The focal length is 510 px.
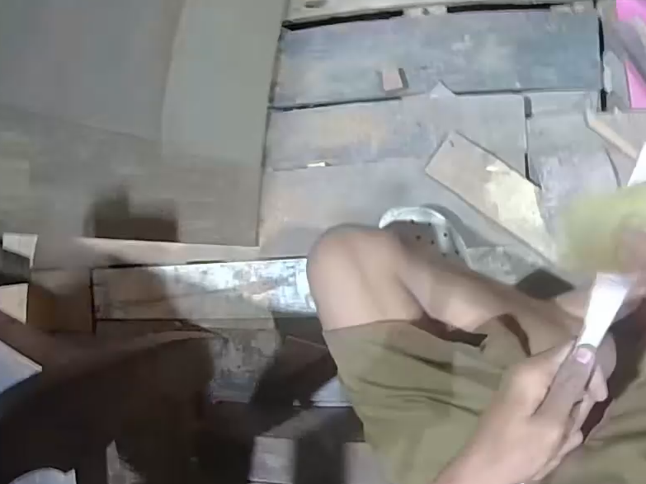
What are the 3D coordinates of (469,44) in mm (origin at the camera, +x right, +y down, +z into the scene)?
(201, -293, 684)

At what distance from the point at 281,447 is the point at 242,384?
167 mm

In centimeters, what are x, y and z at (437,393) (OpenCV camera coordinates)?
(10.2, 14.3, 45.8)

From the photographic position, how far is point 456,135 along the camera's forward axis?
2.221 ft

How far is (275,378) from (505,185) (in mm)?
448

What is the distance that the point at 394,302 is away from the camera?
497mm

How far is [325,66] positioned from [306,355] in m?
0.434

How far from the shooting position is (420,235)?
63.3 cm

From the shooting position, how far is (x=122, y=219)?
0.596 metres

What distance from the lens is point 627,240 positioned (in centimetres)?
28.2

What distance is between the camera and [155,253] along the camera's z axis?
0.818 meters

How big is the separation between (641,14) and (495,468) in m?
0.676

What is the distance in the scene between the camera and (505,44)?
0.668m

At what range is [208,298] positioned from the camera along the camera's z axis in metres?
0.804

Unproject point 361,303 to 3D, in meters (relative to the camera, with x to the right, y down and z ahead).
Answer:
(0.037, 0.060, 0.500)

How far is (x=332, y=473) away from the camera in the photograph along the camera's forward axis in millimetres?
615

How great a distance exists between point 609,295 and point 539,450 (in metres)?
0.113
